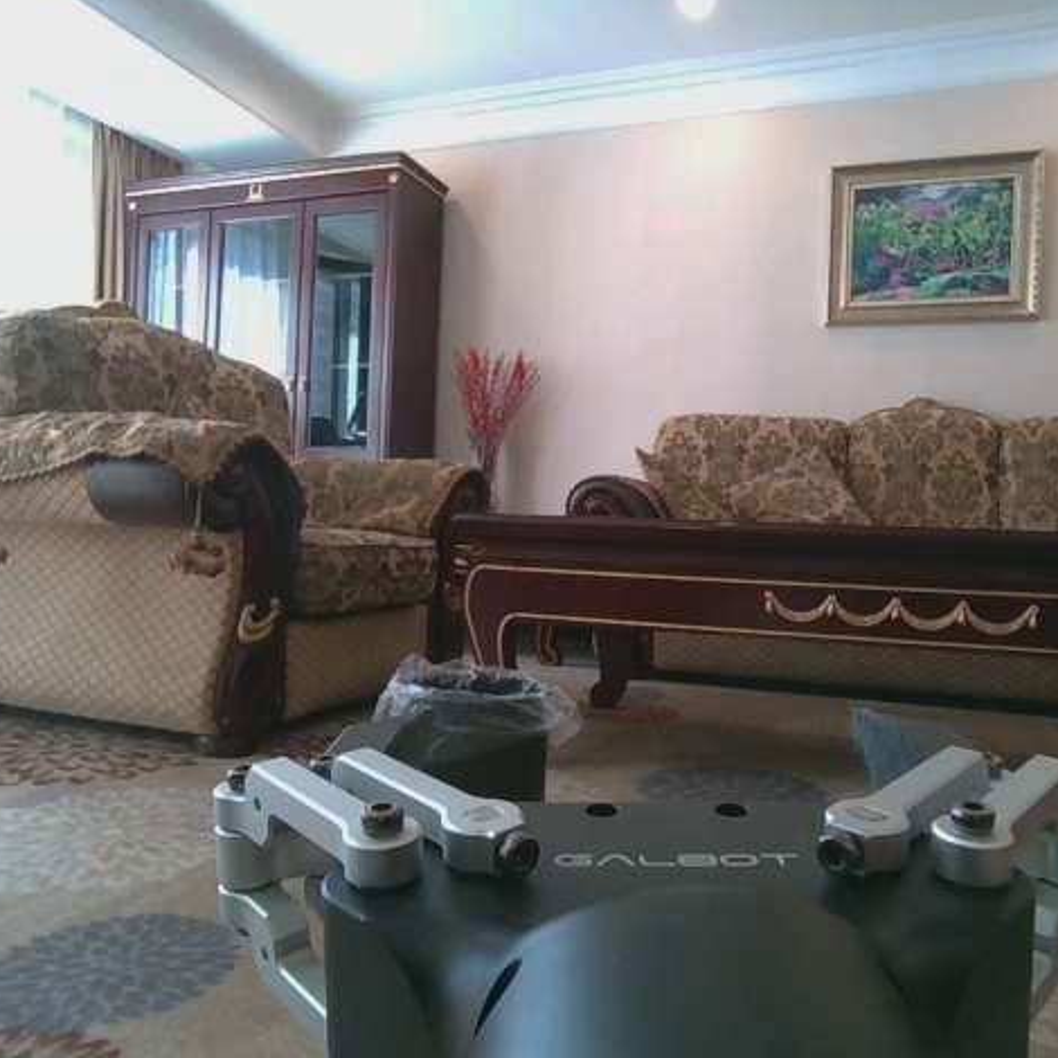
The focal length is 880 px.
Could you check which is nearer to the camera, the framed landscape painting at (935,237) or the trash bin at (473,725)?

the trash bin

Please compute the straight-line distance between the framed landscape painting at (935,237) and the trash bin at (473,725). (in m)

about 3.01 m

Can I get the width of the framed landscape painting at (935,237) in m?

about 0.76 m

